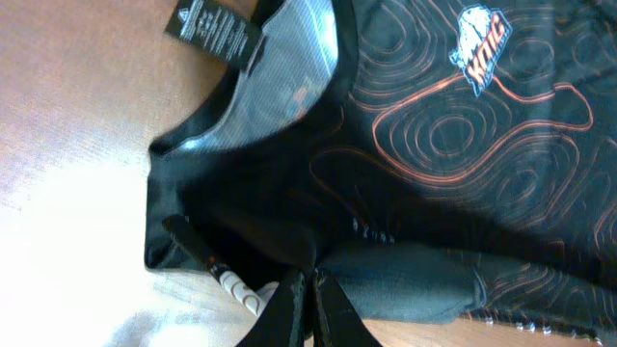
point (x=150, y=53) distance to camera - 7.3 inches
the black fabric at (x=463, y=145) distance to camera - 11.4 inches
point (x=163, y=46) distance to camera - 7.3 inches
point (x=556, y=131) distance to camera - 13.3 inches
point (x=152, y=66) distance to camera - 7.3 inches
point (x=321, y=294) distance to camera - 2.9 inches
